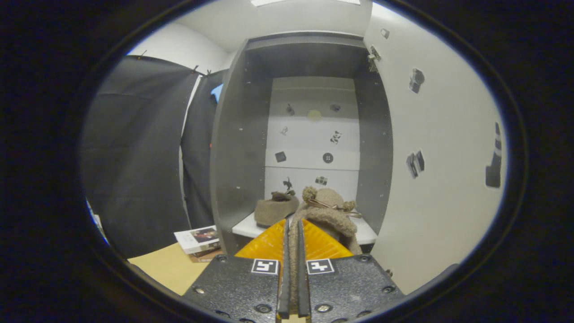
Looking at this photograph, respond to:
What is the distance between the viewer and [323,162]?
0.521 meters

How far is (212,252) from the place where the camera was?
44.0 cm

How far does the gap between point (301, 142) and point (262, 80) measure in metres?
0.310

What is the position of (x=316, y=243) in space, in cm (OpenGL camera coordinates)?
(2.0, -7.5, -9.9)

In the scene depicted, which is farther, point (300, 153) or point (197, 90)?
point (197, 90)

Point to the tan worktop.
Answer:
(165, 269)

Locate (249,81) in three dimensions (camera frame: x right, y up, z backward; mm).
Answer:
(-127, 283, -356)

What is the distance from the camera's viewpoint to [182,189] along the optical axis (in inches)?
29.55

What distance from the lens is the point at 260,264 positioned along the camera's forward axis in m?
0.064

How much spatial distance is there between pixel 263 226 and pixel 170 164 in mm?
790

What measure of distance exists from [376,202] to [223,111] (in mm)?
452

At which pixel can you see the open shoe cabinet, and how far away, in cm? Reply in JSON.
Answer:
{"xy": [237, 148], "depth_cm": 35.3}

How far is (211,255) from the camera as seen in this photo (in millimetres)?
424

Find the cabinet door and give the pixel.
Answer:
(444,179)

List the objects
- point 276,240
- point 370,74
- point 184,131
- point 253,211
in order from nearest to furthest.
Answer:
point 276,240, point 370,74, point 253,211, point 184,131

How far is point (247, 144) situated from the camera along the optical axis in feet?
1.319

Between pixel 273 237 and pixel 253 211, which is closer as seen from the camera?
pixel 273 237

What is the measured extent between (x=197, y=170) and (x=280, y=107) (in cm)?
66.8

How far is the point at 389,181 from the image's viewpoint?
0.267m

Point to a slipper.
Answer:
[329,211]

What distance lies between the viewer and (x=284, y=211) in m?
0.332
